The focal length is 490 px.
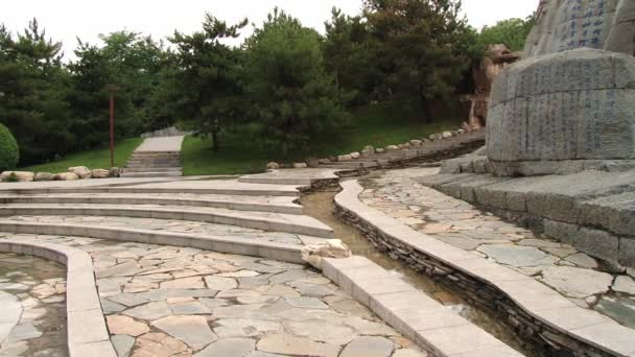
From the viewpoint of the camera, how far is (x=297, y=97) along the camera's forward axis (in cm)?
1747

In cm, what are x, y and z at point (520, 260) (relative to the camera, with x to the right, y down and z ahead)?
(198, 80, 477)

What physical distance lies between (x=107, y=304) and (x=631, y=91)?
268 inches

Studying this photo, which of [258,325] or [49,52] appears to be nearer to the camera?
[258,325]

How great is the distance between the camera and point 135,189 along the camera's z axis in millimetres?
11891

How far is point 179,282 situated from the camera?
4766 mm

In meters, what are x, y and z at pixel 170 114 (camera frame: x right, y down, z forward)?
(-6.14, -2.69, 20.42)

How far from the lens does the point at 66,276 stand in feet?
17.5

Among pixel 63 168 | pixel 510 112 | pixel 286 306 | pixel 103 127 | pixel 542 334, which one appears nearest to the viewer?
pixel 542 334

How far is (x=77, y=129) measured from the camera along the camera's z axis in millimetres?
24688

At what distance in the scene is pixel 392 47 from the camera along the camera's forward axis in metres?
20.9

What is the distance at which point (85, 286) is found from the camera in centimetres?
444

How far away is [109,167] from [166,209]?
12.1m

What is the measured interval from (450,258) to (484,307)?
2.43 feet

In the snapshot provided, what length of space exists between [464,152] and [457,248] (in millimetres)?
13517

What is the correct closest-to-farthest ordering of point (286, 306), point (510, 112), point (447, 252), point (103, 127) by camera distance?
point (286, 306), point (447, 252), point (510, 112), point (103, 127)

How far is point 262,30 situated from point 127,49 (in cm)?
2550

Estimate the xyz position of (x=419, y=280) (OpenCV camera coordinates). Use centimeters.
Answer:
(105, 105, 505)

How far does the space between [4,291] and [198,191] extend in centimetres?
652

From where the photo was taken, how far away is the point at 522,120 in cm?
721

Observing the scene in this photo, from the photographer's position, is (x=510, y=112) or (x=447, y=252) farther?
(x=510, y=112)

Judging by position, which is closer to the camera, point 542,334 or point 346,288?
point 542,334

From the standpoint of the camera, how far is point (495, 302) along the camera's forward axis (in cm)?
396
